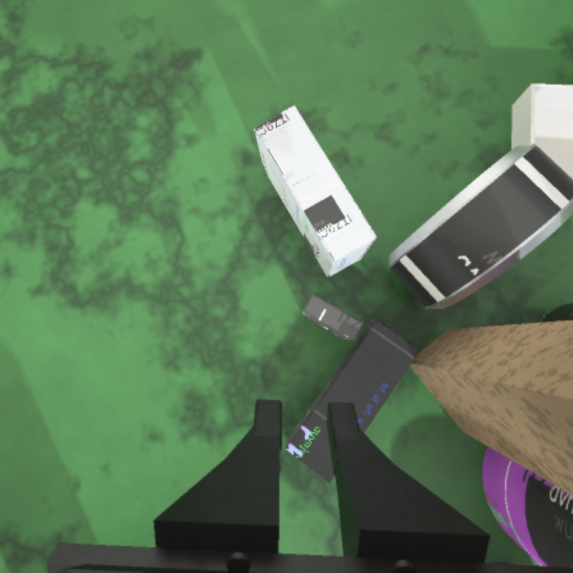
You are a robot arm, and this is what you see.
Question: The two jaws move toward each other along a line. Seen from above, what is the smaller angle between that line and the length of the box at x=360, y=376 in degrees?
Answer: 55 deg

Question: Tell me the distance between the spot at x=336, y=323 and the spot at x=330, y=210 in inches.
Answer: 2.1 inches

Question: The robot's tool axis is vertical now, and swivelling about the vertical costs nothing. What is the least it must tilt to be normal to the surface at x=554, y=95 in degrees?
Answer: 90 deg

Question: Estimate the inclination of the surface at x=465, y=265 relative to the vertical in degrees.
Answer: 49 deg

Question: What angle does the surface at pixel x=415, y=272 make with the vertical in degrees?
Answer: 19 deg

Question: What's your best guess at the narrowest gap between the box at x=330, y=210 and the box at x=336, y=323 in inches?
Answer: 0.7 inches

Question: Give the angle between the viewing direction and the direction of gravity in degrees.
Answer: 7 deg

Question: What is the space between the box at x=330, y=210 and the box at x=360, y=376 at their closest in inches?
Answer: 1.3 inches

